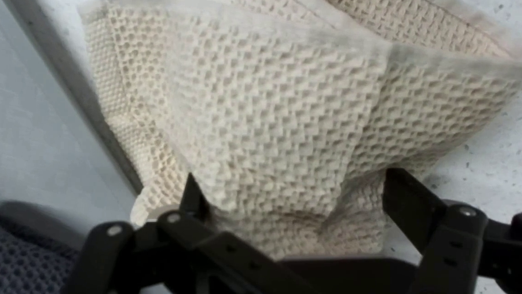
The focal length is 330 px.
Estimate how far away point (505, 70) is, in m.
0.118
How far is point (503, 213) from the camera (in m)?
0.185
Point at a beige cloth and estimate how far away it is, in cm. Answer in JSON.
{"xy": [295, 87], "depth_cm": 11.8}
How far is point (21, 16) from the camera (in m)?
0.172
